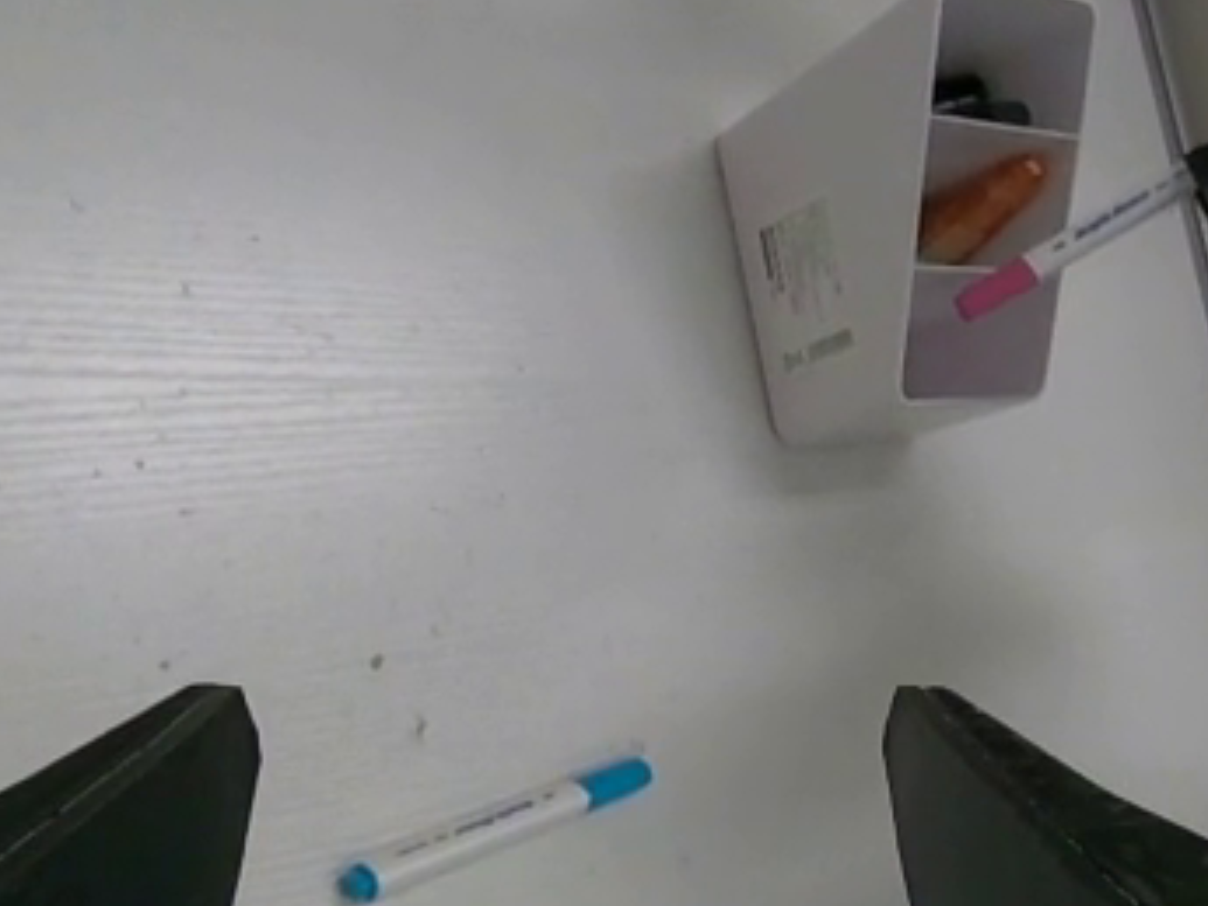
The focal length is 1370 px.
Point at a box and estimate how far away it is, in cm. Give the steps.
Location: (870, 355)
Edge pixels: (730, 208), (1069, 208)
Size in pixels = 1069 - 730 = 339 px
Physical size ~ 13.9 cm
Depth = focal length * physical size / size in pixels = 1370 * 13.9 / 339 = 56.2 cm
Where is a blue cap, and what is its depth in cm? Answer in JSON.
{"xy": [614, 781], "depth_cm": 49.5}
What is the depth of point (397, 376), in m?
0.48
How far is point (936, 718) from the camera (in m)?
0.13
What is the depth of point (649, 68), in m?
0.58
